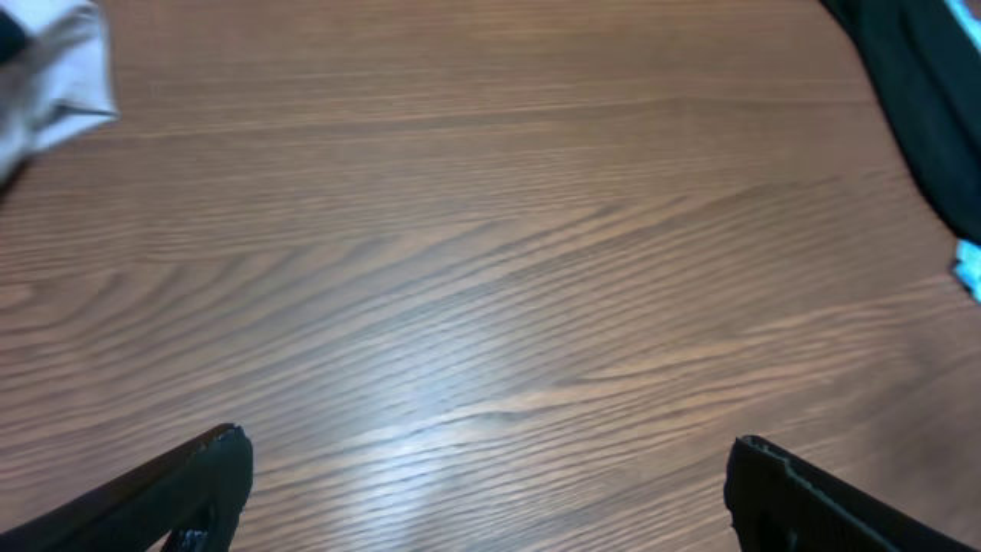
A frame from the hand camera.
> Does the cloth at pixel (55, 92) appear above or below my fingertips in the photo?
above
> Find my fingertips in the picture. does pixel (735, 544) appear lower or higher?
lower
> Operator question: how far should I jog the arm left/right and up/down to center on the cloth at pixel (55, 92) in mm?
left 251 mm and up 43 mm
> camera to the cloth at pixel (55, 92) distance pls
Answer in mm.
approx. 284 mm
